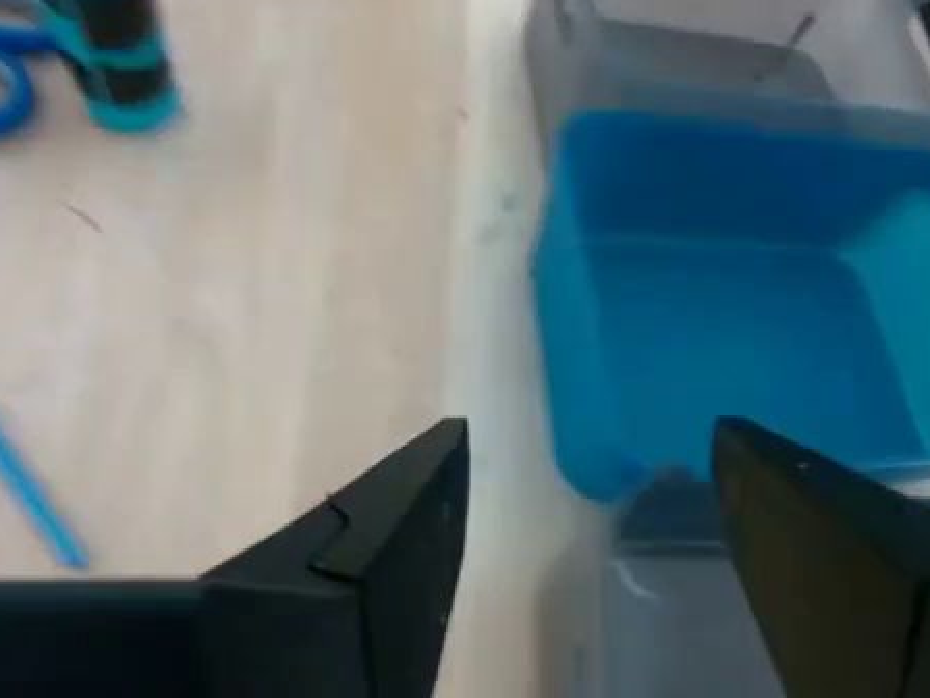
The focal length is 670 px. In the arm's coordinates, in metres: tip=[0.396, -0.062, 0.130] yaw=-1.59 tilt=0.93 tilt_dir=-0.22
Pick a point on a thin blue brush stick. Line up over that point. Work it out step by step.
Thin blue brush stick: pixel (61, 541)
Where the gripper would land: (456, 585)
Offset right in the image ≈ -0.115 m
Offset up in the image ≈ 0.006 m
Image right, in the arm's axes = (cos(yaw), sin(yaw)) = (cos(-1.59), sin(-1.59)) = (-0.019, -1.000)
Image up, in the arm's axes = (-sin(yaw), cos(yaw)) = (1.000, -0.019)
Move = offset right × image right + offset up × image up = -0.115 × (-0.019, -1.000) + 0.006 × (1.000, -0.019) = (0.008, 0.115) m
Goal = tip + move = (0.396, -0.062) + (0.008, 0.115) = (0.404, 0.053) m
Length of the move = √(0.008² + 0.115²) = 0.115 m
Lined up already (within 0.02 m)? 0.115 ≥ 0.02, so no
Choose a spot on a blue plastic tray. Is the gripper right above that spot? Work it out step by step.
Blue plastic tray: pixel (785, 281)
Where the gripper would land: (456, 585)
Offset right in the image ≈ 0.143 m
Offset up in the image ≈ 0.136 m
Image right, in the arm's axes = (cos(yaw), sin(yaw)) = (cos(-1.59), sin(-1.59)) = (-0.019, -1.000)
Image up, in the arm's axes = (-sin(yaw), cos(yaw)) = (1.000, -0.019)
Move = offset right × image right + offset up × image up = 0.143 × (-0.019, -1.000) + 0.136 × (1.000, -0.019) = (0.133, -0.146) m
Goal = tip + move = (0.396, -0.062) + (0.133, -0.146) = (0.529, -0.208) m
Length of the move = √(0.133² + (-0.146)²) = 0.197 m
Lined up (within 0.02 m)? 0.197 ≥ 0.02, so no
